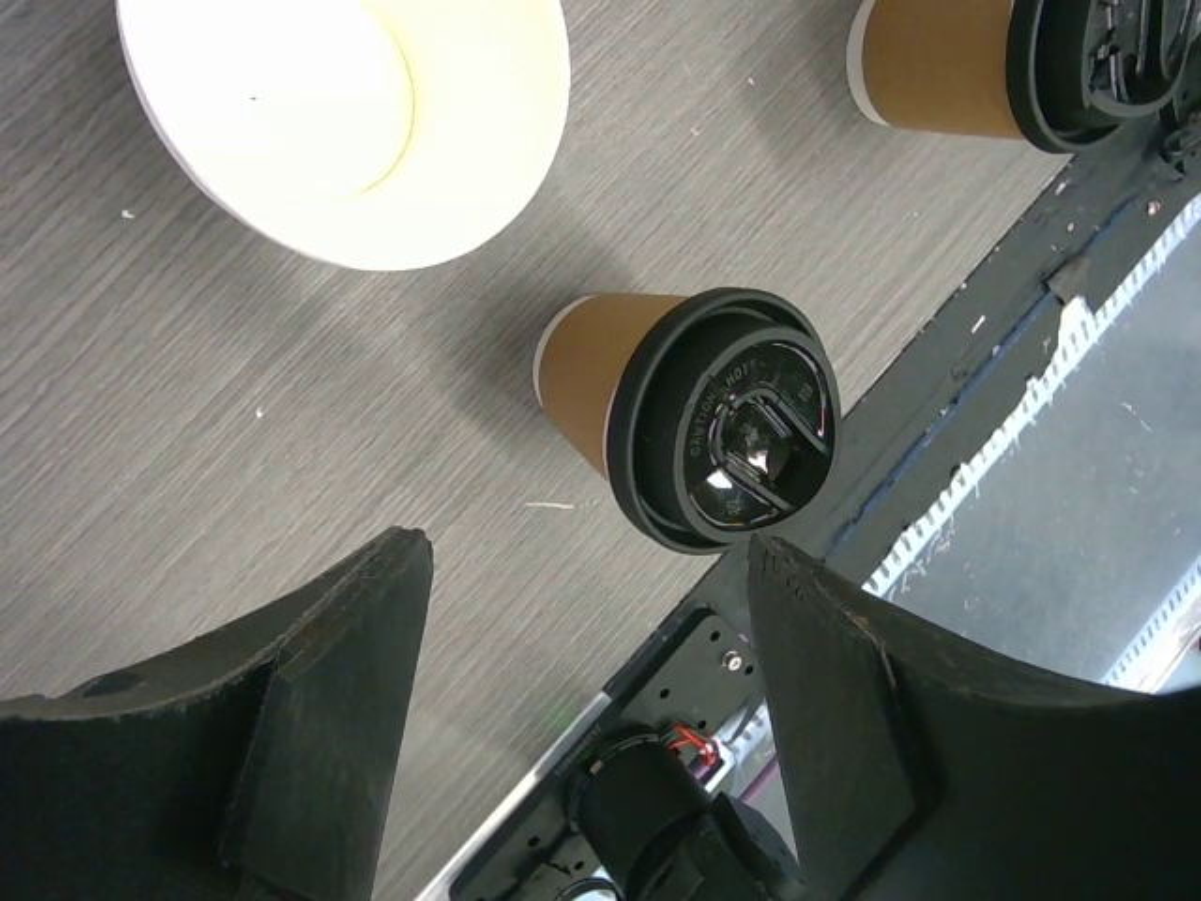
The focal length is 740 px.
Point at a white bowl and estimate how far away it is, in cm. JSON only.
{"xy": [372, 132], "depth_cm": 23.0}
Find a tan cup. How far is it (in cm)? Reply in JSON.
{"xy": [586, 348], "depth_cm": 25.5}
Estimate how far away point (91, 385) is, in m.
0.233
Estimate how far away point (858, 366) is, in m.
0.394
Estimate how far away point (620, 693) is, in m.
0.384
